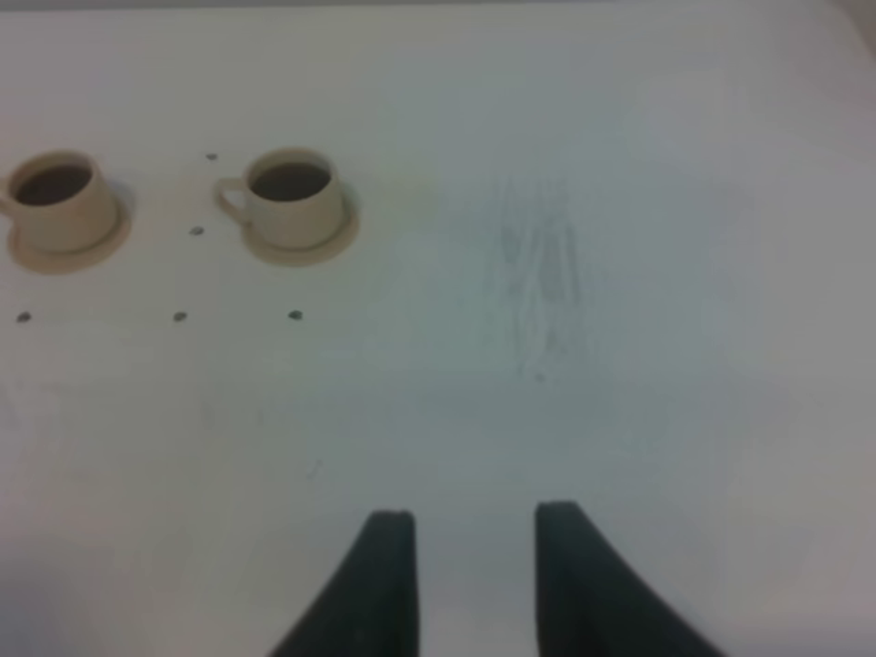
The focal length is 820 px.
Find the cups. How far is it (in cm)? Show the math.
Location: (59, 204)
Edges: (34, 158), (86, 248)
Span in the image = √((86 - 34)² + (248 - 158)²) = 104 px
True span ≈ 6.3 cm
Depth = focal length · true span / span in the image = 820 · 6.3 / 104 = 49.7 cm
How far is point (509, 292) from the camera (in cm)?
48.0
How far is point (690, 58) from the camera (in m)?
0.63
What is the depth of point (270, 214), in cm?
47.5
